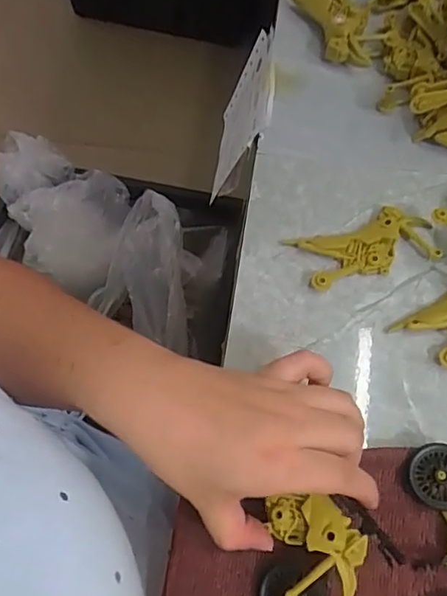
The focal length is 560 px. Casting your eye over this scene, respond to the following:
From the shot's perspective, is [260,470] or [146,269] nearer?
[260,470]

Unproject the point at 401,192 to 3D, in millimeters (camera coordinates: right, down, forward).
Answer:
(135, -80, 425)

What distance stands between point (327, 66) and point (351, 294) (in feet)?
0.734

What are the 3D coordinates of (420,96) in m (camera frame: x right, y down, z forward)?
(0.140, -0.141, 0.401)

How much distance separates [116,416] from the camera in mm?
268

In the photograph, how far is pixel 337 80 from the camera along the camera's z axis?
48.0 centimetres

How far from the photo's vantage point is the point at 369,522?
29.1 centimetres

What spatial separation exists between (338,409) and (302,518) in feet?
0.207

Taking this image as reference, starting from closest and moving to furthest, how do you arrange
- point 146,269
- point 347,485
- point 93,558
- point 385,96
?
point 93,558
point 347,485
point 385,96
point 146,269

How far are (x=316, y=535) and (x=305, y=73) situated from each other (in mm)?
375

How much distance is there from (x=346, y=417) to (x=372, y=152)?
0.232m

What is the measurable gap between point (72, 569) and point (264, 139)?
0.345 meters

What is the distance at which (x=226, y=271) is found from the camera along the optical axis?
0.909 meters

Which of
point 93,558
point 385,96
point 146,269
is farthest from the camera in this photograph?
point 146,269

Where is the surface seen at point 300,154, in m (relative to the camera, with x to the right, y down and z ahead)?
(0.061, -0.112, 0.444)

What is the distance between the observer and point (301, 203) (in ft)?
1.386

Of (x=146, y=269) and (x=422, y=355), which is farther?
(x=146, y=269)

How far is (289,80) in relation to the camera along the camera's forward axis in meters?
0.482

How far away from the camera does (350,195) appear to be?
423 millimetres

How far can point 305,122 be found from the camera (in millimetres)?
445

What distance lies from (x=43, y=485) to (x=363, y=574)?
181 mm

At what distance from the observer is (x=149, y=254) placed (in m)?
0.788
